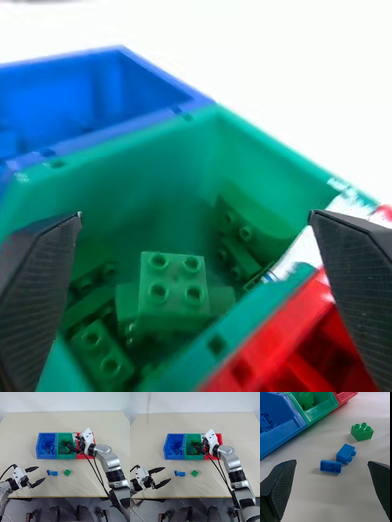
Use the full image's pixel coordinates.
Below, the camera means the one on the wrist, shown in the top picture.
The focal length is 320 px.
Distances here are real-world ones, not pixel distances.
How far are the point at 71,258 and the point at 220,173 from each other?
0.146m

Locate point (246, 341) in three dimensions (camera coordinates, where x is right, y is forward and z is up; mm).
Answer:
(18, 112, -50)

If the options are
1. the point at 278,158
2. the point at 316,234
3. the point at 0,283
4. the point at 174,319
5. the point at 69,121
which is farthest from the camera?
the point at 69,121

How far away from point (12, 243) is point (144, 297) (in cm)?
8.8

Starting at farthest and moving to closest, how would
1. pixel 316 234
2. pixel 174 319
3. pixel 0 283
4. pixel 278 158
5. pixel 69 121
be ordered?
1. pixel 69 121
2. pixel 278 158
3. pixel 174 319
4. pixel 316 234
5. pixel 0 283

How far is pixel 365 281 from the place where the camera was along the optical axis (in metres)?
0.076

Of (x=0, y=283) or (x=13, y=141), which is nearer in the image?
(x=0, y=283)

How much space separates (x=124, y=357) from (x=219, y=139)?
0.138m

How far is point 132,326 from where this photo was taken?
15.1 centimetres

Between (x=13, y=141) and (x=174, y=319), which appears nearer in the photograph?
(x=174, y=319)

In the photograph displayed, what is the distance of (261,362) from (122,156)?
113 mm

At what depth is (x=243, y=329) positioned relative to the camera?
11.5cm

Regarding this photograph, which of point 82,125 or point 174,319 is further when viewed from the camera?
point 82,125

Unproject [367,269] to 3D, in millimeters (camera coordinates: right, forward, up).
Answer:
(39, 76, -17)

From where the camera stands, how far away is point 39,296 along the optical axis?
0.069 metres

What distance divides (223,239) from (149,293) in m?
0.071

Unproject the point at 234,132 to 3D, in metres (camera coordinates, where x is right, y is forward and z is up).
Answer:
(0.025, 0.209, 0.041)

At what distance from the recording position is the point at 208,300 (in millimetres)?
156

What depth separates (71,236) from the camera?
91 millimetres

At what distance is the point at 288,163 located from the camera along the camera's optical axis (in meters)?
0.191

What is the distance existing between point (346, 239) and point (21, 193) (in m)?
0.126

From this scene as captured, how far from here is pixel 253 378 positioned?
10.3 cm

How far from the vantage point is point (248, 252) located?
206mm
